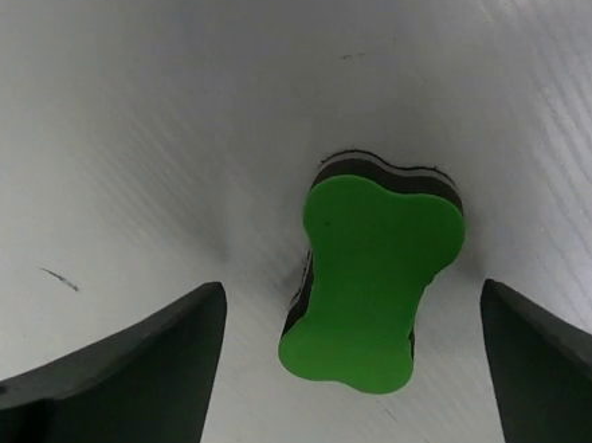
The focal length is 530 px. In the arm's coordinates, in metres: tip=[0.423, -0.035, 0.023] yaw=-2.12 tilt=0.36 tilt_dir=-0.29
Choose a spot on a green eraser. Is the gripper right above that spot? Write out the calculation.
Green eraser: at (383, 223)
Where the gripper would land: (351, 295)
Gap right in the picture ≈ 0.009 m
Gap up in the picture ≈ 0.026 m
Picture right, in the arm's axes = (cos(yaw), sin(yaw)) = (cos(-2.12), sin(-2.12)) = (-0.522, -0.853)
Picture up, in the arm's axes = (-sin(yaw), cos(yaw)) = (0.853, -0.522)
Move = gap right × picture right + gap up × picture up = 0.009 × (-0.522, -0.853) + 0.026 × (0.853, -0.522) = (0.017, -0.021) m
Goal = tip + move = (0.423, -0.035) + (0.017, -0.021) = (0.440, -0.056) m
Distance to move = √(0.017² + (-0.021)²) = 0.027 m
Lined up (within 0.02 m)? 0.027 ≥ 0.02, so no
